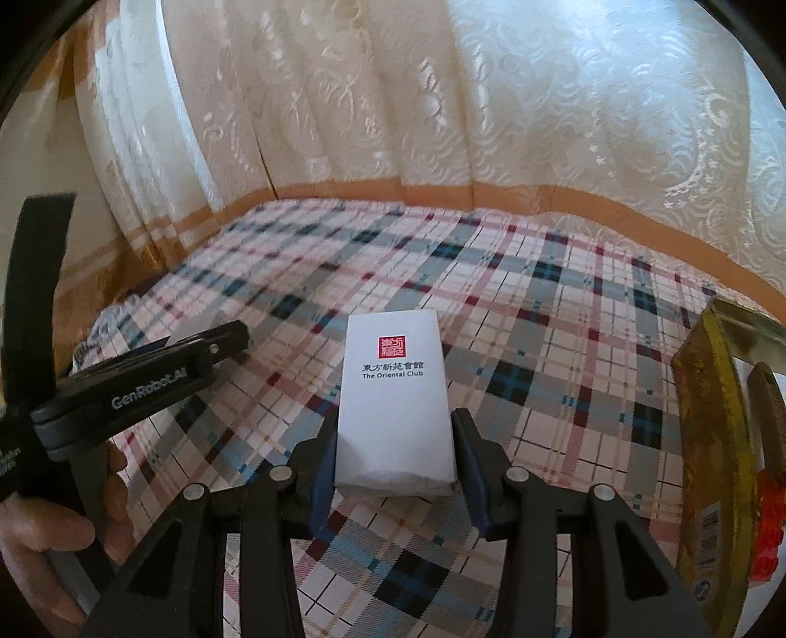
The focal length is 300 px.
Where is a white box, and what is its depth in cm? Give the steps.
Position in the image: (394, 412)
Edges: (340, 402), (447, 402)
Size in pixels = 447 - 340 = 107 px
Actual size ~ 4.0 cm
Distance from the camera = focal length * actual size / size in pixels = 300 * 4.0 / 107 = 11.2 cm
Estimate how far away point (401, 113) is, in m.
0.238
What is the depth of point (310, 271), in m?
0.251
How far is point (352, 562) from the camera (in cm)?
9.9
